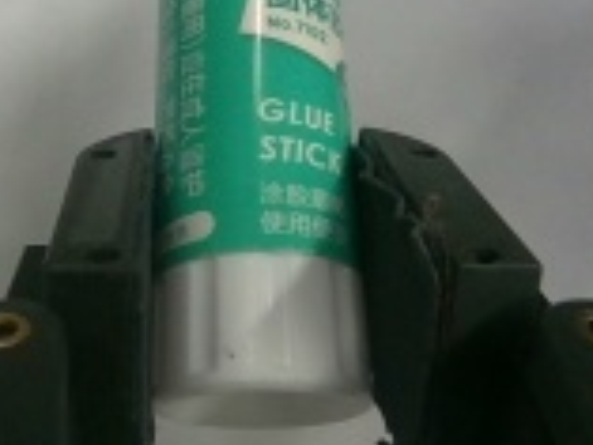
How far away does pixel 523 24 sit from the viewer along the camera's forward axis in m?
0.230

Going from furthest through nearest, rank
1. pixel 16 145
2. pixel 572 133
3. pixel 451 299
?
pixel 572 133 → pixel 16 145 → pixel 451 299

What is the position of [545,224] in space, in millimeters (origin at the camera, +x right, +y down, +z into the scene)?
(57, 0, 202)

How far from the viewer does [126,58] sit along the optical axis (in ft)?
0.628

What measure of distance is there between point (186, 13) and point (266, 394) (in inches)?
1.62

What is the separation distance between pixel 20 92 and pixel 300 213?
12.2 cm

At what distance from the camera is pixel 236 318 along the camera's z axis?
76mm

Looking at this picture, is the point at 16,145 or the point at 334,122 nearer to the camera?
the point at 334,122

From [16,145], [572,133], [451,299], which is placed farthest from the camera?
[572,133]

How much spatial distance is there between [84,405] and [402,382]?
29mm

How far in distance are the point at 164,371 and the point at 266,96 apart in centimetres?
2.9

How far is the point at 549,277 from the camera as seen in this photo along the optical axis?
19.6 centimetres

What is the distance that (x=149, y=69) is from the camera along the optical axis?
19.2 cm

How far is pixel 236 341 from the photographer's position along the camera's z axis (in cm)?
7.5

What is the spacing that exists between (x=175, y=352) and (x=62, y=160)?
4.30 inches

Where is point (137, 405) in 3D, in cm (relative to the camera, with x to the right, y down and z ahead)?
(-1.4, 1.6, 7.2)

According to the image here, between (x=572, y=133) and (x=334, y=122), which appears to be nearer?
(x=334, y=122)

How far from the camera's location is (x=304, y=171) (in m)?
0.081

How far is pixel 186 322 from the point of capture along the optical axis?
0.077 meters

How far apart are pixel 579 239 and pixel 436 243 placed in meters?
0.138

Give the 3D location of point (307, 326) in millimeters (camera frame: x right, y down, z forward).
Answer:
(1, 9, 77)

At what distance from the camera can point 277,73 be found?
0.275ft

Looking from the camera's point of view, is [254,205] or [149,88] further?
[149,88]
